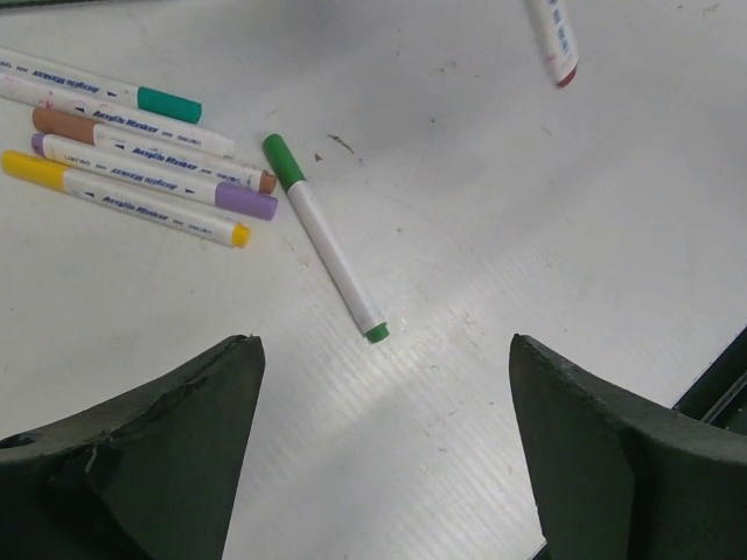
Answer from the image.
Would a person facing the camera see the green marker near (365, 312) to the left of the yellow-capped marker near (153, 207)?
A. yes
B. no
A
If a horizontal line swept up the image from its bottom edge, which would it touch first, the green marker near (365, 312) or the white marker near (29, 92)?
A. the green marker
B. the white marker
A
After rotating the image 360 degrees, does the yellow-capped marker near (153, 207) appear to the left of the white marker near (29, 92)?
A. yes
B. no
B
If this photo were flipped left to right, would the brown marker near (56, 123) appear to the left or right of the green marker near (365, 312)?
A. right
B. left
A
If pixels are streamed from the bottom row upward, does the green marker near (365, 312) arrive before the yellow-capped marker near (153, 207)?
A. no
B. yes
B
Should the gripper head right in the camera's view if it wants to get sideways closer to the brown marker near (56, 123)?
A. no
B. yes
A
